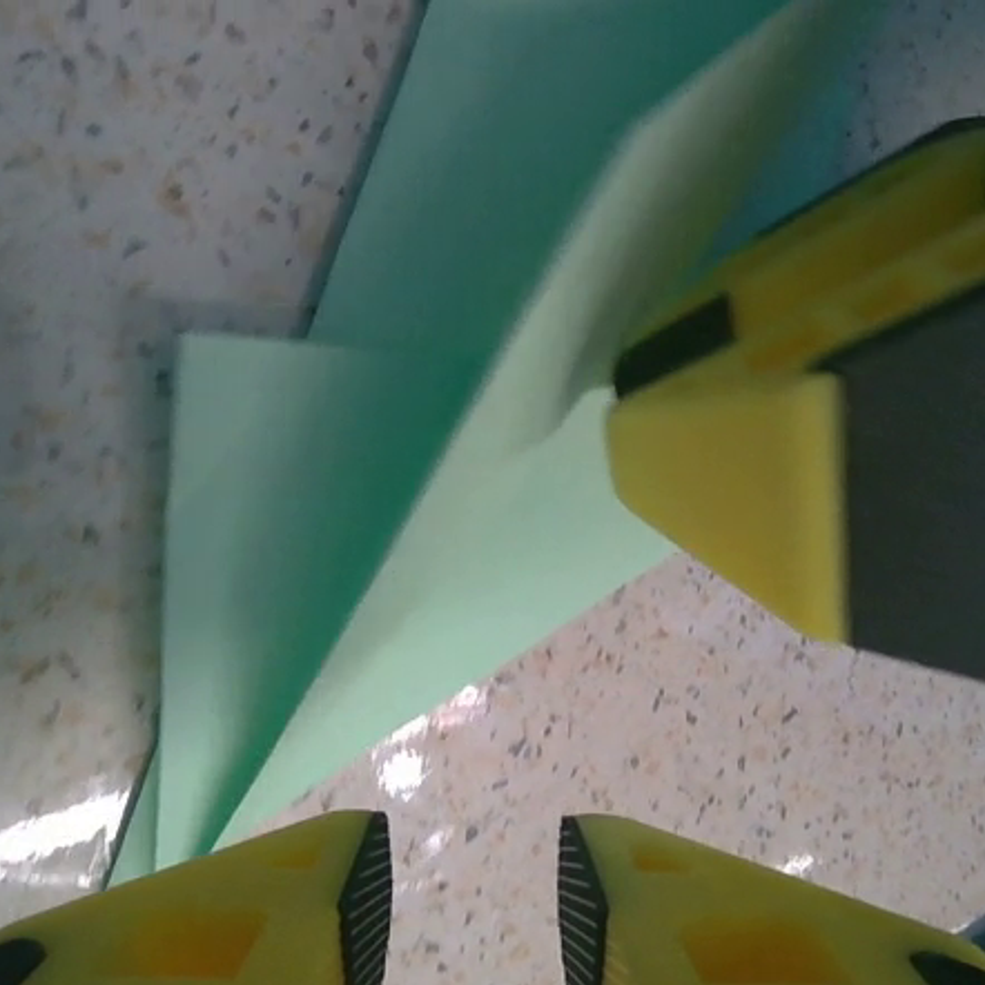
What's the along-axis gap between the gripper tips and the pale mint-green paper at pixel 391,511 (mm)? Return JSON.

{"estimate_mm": 59}

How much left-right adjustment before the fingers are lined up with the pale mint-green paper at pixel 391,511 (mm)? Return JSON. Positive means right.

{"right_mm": -14}

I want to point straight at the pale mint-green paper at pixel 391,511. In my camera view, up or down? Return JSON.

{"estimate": "up"}

